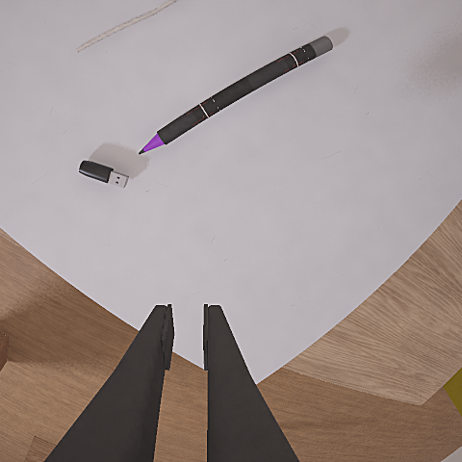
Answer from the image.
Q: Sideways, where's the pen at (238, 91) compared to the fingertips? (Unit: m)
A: right 0.027 metres
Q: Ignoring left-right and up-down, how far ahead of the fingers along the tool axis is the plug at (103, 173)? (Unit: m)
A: 0.089 metres
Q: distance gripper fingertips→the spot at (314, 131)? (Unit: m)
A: 0.148 metres
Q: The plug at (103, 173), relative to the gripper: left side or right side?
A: left
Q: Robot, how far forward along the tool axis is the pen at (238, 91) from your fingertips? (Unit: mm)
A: 89 millimetres
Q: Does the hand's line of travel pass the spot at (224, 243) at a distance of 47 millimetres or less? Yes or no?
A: yes
